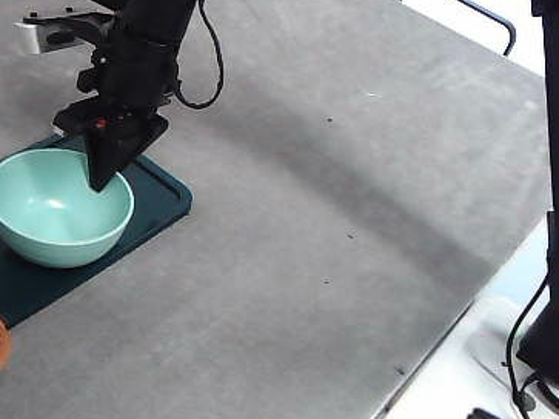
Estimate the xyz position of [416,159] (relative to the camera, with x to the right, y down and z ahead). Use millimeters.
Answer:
(158, -57, 844)

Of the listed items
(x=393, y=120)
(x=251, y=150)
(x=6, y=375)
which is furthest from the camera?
(x=393, y=120)

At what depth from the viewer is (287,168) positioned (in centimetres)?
77.2

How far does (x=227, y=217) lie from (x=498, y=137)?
16.16 inches

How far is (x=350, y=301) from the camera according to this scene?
0.647 metres

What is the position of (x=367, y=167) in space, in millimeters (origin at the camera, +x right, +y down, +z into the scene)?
(98, -47, 810)

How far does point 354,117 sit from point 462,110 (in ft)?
0.536

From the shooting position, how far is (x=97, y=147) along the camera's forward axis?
1.917 feet

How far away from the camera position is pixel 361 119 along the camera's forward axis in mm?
879

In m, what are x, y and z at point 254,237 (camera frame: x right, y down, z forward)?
(-0.024, 0.028, 0.678)

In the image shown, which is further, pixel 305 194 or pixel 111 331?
pixel 305 194

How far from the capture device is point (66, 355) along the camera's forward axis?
527 mm

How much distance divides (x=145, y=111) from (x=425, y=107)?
1.543ft

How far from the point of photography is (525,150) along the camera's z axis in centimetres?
91.6

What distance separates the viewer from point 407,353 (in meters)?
0.617

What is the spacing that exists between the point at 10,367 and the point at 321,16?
0.731 metres

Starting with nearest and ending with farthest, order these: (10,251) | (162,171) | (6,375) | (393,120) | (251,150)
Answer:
(6,375), (10,251), (162,171), (251,150), (393,120)

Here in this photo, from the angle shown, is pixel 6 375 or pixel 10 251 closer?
pixel 6 375

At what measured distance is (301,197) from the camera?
0.741 m

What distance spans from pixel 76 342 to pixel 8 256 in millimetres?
107

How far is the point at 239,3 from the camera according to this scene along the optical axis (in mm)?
1030

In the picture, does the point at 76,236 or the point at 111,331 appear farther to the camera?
the point at 76,236

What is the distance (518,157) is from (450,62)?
0.212 metres
